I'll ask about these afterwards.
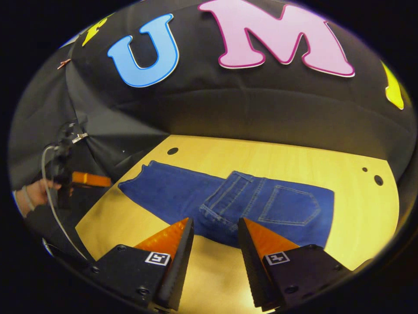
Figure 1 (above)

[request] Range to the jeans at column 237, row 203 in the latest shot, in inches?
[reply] approximately 11.9 inches
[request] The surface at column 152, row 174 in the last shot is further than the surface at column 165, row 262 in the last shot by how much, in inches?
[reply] approximately 18.1 inches
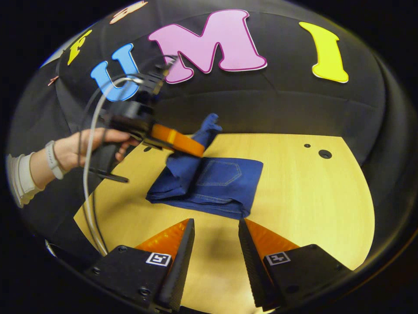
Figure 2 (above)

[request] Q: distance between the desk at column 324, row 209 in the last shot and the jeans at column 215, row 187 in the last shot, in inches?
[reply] approximately 12.3 inches
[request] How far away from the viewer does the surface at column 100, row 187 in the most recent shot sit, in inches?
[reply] approximately 22.9 inches
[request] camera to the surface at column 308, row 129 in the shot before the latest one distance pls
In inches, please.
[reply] approximately 14.4 inches
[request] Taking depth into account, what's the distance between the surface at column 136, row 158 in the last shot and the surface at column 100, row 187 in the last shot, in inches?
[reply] approximately 11.6 inches
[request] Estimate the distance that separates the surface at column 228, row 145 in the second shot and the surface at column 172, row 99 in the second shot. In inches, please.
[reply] approximately 12.9 inches
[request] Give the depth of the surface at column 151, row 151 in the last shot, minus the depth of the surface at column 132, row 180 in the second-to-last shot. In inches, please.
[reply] 8.1 inches
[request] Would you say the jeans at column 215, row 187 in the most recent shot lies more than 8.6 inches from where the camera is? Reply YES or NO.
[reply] YES
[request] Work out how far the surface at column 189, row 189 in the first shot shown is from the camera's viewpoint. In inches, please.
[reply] approximately 16.2 inches
